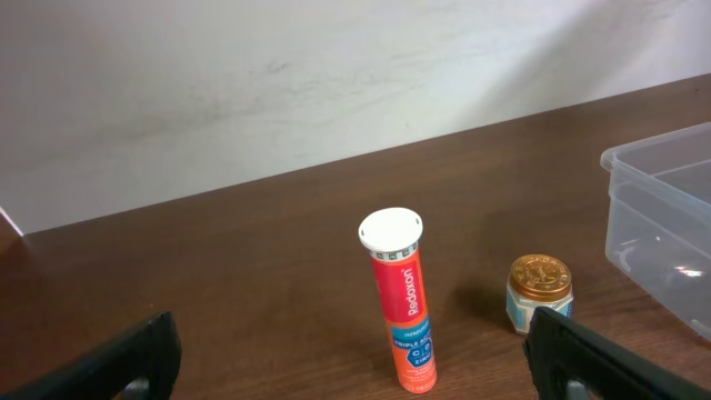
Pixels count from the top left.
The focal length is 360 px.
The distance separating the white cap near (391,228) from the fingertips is 0.090m.
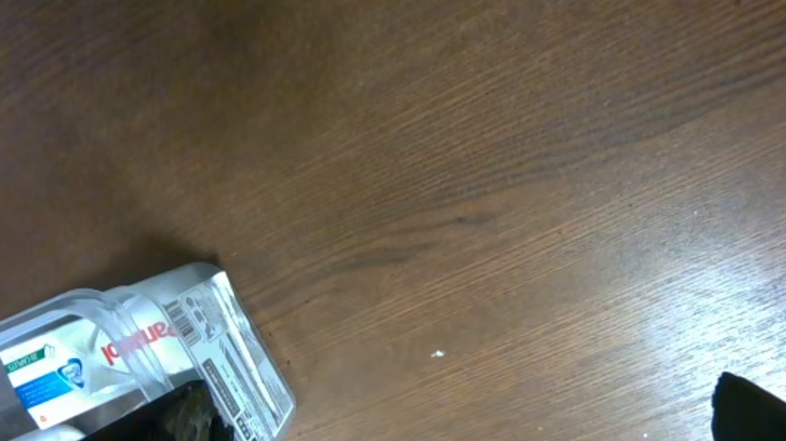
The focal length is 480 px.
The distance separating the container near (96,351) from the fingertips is 0.255m.
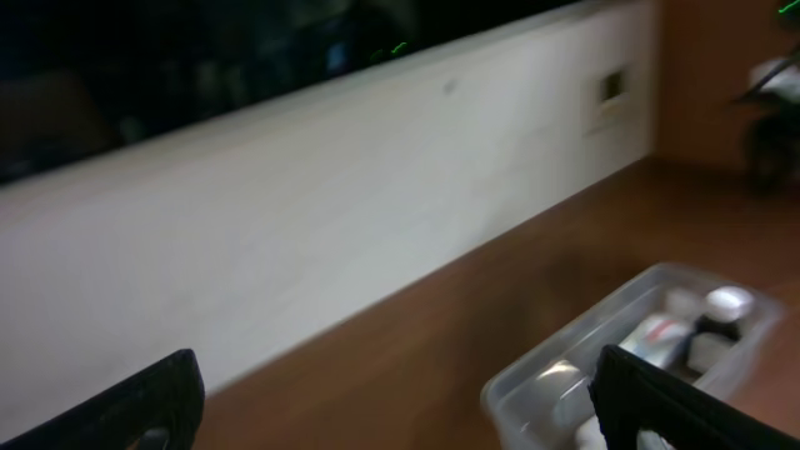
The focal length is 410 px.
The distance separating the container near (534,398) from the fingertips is 0.440m.
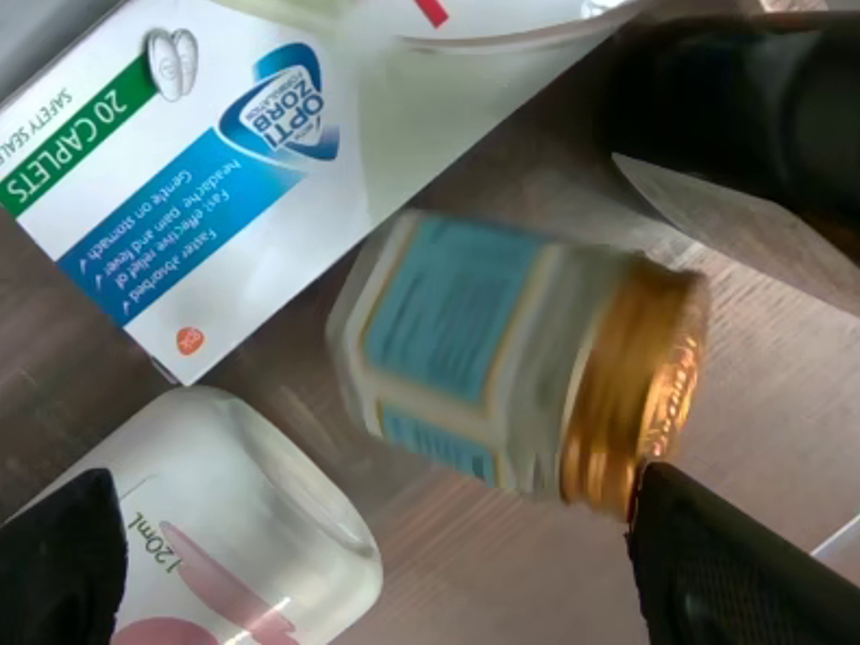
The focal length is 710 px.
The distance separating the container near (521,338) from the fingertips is 0.030m.
